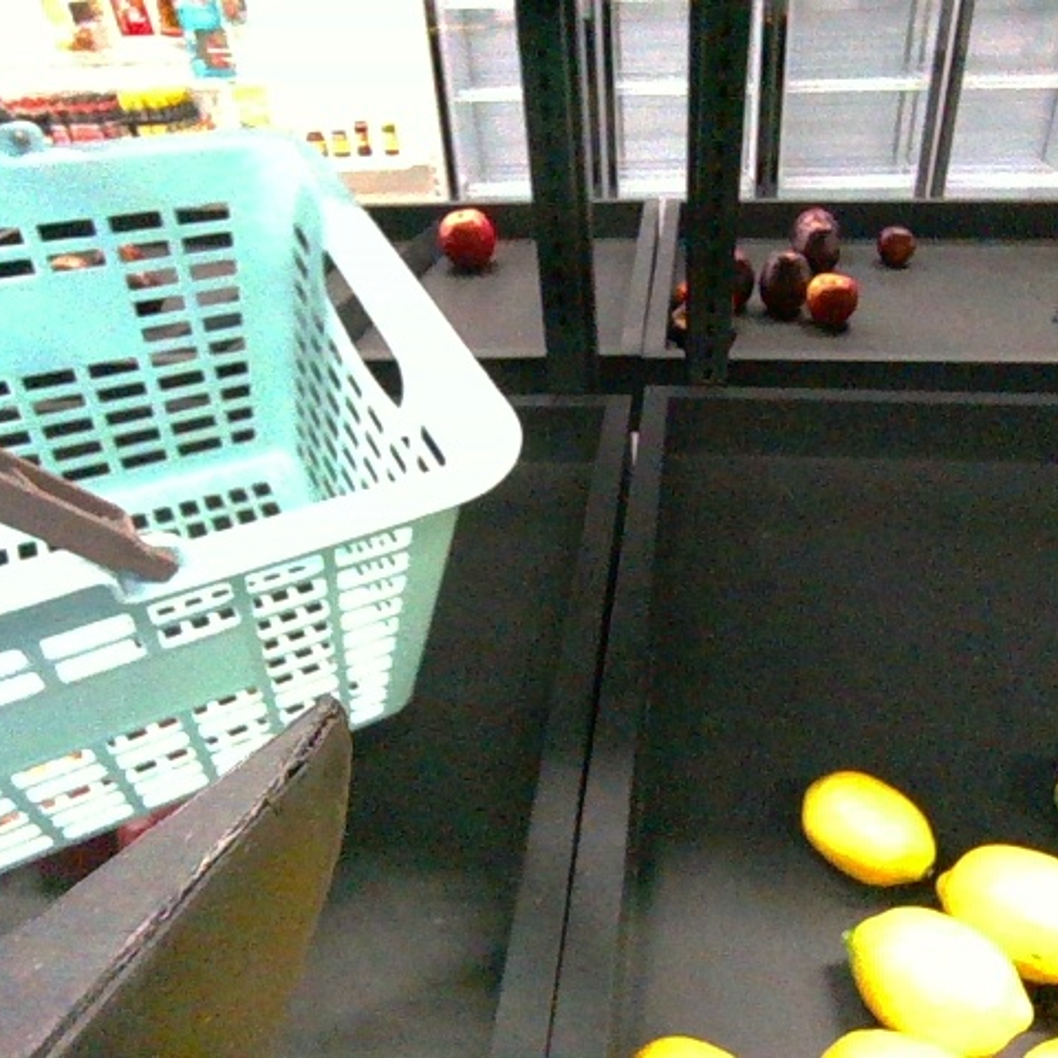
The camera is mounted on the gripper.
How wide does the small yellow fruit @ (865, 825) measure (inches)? That'd be about 3.2 in.
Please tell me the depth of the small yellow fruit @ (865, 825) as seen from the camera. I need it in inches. 20.3 in from the camera.
